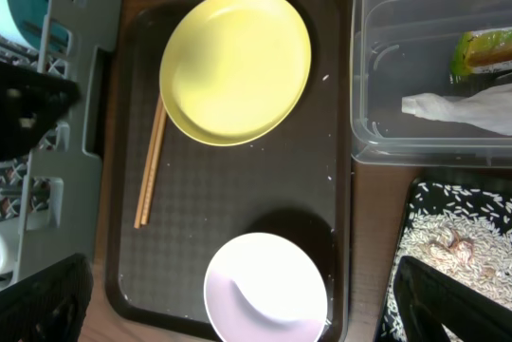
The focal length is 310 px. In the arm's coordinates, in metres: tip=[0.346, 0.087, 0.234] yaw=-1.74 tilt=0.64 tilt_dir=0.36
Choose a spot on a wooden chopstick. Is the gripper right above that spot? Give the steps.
Wooden chopstick: at (143, 208)
Going straight down, the gripper lands at: (322, 229)
Offset right in the picture ≈ -0.222 m
Offset up in the picture ≈ 0.020 m
Picture right, in the arm's axes = (cos(yaw), sin(yaw)) = (cos(-1.74), sin(-1.74)) = (-0.168, -0.986)
Picture up, in the arm's axes = (-sin(yaw), cos(yaw)) = (0.986, -0.168)
Move = offset right · picture right + offset up · picture up = -0.222 · (-0.168, -0.986) + 0.020 · (0.986, -0.168) = (0.057, 0.216) m
New position = tip + move = (0.346, 0.087) + (0.057, 0.216) = (0.403, 0.303) m
Length of the move = √(0.057² + 0.216²) = 0.223 m
Lined up (within 0.02 m)? 0.223 ≥ 0.02, so no
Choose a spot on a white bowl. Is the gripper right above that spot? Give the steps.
White bowl: at (265, 299)
Going straight down, the gripper lands at: (322, 229)
Offset right in the picture ≈ -0.059 m
Offset up in the picture ≈ -0.074 m
Picture right, in the arm's axes = (cos(yaw), sin(yaw)) = (cos(-1.74), sin(-1.74)) = (-0.168, -0.986)
Picture up, in the arm's axes = (-sin(yaw), cos(yaw)) = (0.986, -0.168)
Move = offset right · picture right + offset up · picture up = -0.059 · (-0.168, -0.986) + (-0.074) · (0.986, -0.168) = (-0.063, 0.071) m
New position = tip + move = (0.346, 0.087) + (-0.063, 0.071) = (0.283, 0.158) m
Length of the move = √((-0.063)² + 0.071²) = 0.095 m
Lined up (within 0.02 m)? 0.095 ≥ 0.02, so no
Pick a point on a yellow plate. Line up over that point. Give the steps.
Yellow plate: at (236, 60)
Going straight down, the gripper lands at: (322, 229)
Offset right in the picture ≈ -0.093 m
Offset up in the picture ≈ 0.195 m
Picture right, in the arm's axes = (cos(yaw), sin(yaw)) = (cos(-1.74), sin(-1.74)) = (-0.168, -0.986)
Picture up, in the arm's axes = (-sin(yaw), cos(yaw)) = (0.986, -0.168)
Move = offset right · picture right + offset up · picture up = -0.093 · (-0.168, -0.986) + 0.195 · (0.986, -0.168) = (0.208, 0.059) m
New position = tip + move = (0.346, 0.087) + (0.208, 0.059) = (0.554, 0.146) m
Length of the move = √(0.208² + 0.059²) = 0.216 m
Lined up already (within 0.02 m)? 0.216 ≥ 0.02, so no
